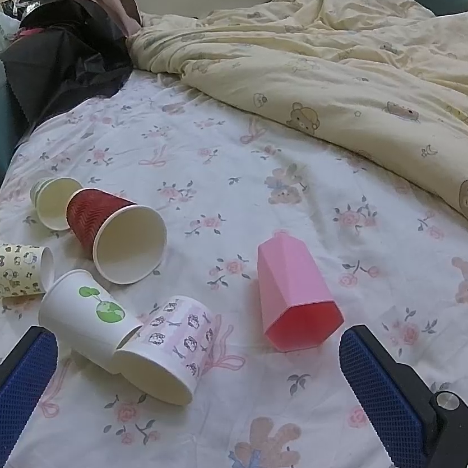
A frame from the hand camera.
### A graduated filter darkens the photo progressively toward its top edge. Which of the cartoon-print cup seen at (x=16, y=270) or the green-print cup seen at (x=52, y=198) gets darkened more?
The green-print cup.

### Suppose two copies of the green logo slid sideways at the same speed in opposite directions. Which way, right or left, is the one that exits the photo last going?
Right.

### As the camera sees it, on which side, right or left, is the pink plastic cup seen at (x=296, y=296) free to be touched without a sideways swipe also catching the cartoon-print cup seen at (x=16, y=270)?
Right.

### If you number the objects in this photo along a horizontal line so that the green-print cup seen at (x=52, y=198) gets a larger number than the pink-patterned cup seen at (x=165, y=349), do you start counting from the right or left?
Right.

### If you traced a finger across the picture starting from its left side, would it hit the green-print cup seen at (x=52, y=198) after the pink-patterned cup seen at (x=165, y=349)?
No.

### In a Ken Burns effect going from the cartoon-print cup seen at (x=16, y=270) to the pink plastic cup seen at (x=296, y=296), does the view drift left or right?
Right.

